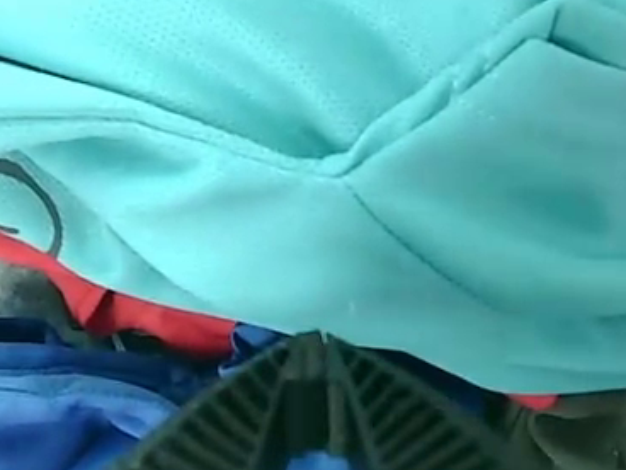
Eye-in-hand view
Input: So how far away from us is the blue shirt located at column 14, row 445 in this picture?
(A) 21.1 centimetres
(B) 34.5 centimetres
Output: (A) 21.1 centimetres
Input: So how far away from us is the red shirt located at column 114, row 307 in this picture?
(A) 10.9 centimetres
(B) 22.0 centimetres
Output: (B) 22.0 centimetres
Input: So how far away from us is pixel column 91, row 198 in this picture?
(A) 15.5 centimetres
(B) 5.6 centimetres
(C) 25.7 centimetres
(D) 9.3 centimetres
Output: (A) 15.5 centimetres
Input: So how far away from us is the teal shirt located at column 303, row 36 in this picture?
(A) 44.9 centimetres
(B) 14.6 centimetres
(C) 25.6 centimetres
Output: (B) 14.6 centimetres
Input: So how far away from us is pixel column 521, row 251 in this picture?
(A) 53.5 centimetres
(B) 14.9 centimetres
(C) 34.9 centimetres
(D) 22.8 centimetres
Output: (B) 14.9 centimetres
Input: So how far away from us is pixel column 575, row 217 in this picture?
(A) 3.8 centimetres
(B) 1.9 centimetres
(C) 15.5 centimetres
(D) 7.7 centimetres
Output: (C) 15.5 centimetres
